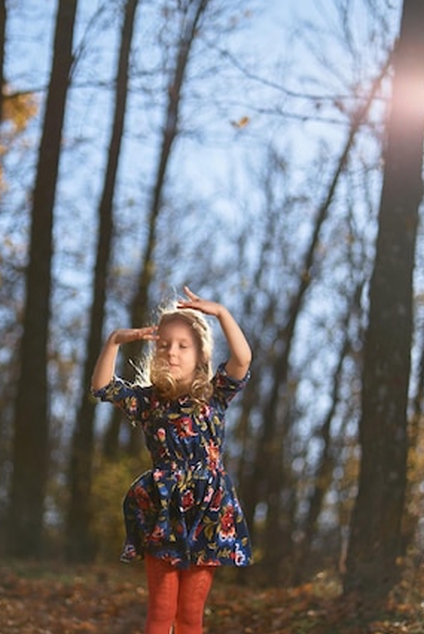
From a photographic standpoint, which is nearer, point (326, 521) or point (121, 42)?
point (121, 42)

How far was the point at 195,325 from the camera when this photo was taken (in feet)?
19.0

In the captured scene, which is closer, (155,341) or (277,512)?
(155,341)

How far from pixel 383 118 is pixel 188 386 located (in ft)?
41.6

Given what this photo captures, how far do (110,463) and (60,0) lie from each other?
7.82 metres

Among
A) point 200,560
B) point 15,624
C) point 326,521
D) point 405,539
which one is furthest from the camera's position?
point 326,521

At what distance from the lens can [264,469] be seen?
20.0 metres

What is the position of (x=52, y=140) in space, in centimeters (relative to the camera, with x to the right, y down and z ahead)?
(-208, -230, 1531)

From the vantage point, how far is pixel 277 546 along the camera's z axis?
49.4ft

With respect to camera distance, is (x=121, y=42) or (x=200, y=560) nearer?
(x=200, y=560)

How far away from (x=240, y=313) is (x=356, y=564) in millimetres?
21712

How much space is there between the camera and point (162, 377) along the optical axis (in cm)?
569

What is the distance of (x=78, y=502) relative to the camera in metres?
19.4

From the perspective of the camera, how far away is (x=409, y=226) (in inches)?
386

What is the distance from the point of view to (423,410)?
22074 mm

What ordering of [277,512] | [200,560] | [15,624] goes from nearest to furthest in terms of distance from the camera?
[200,560], [15,624], [277,512]

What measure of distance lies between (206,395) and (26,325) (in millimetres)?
9925

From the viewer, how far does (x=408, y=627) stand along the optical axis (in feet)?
27.8

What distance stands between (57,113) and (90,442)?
6.42 metres

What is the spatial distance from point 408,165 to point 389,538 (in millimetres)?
3116

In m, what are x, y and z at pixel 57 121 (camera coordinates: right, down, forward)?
(-2.04, -2.57, 15.44)

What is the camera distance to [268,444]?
68.6 ft

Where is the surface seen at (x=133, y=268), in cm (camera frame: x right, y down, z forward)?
(-172, -105, 2545)
